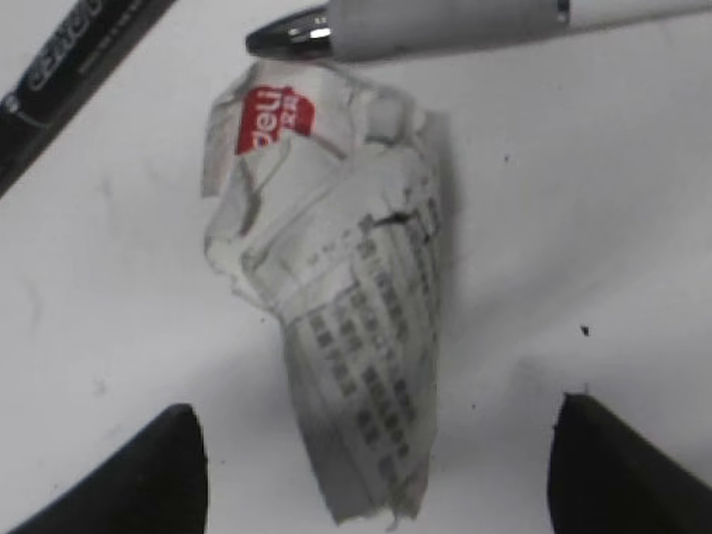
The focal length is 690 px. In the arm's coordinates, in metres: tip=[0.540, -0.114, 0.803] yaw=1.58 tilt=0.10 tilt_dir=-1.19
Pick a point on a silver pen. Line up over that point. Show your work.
Silver pen: pixel (440, 21)
Where the gripper would land: (380, 456)
Error right in the image ~ 0.008 m
Error up in the image ~ 0.069 m
Image right, in the arm's axes = (cos(yaw), sin(yaw)) = (cos(1.58), sin(1.58)) = (-0.009, 1.000)
Image up, in the arm's axes = (-sin(yaw), cos(yaw)) = (-1.000, -0.009)
Move = error right * image right + error up * image up = 0.008 * (-0.009, 1.000) + 0.069 * (-1.000, -0.009) = (-0.069, 0.007) m
New position = tip + move = (0.540, -0.114) + (-0.069, 0.007) = (0.471, -0.107) m
Length of the move = sqrt((-0.069)**2 + 0.007**2) = 0.069 m
Lined up before moving (within 0.02 m)? 0.069 >= 0.02, so no
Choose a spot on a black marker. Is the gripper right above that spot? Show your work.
Black marker: pixel (54, 72)
Where the gripper would land: (380, 456)
Error right in the image ~ -0.060 m
Error up in the image ~ 0.060 m
Image right, in the arm's axes = (cos(yaw), sin(yaw)) = (cos(1.58), sin(1.58)) = (-0.009, 1.000)
Image up, in the arm's axes = (-sin(yaw), cos(yaw)) = (-1.000, -0.009)
Move = error right * image right + error up * image up = -0.060 * (-0.009, 1.000) + 0.060 * (-1.000, -0.009) = (-0.059, -0.061) m
New position = tip + move = (0.540, -0.114) + (-0.059, -0.061) = (0.481, -0.175) m
Length of the move = sqrt((-0.059)**2 + (-0.061)**2) = 0.085 m
Lined up (within 0.02 m)? 0.085 >= 0.02, so no
